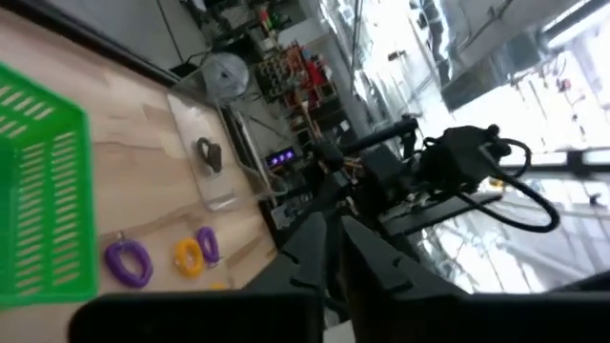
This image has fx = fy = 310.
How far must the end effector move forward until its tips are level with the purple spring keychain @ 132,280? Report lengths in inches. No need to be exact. 7
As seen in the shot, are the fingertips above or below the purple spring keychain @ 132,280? above
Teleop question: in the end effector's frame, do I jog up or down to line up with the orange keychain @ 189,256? down
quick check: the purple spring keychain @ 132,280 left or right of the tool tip left
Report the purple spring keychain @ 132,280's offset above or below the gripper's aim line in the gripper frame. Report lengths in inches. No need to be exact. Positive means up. -6
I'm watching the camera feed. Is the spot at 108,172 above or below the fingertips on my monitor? above
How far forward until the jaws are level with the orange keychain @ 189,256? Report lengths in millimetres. 289
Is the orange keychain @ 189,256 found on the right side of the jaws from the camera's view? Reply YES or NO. NO
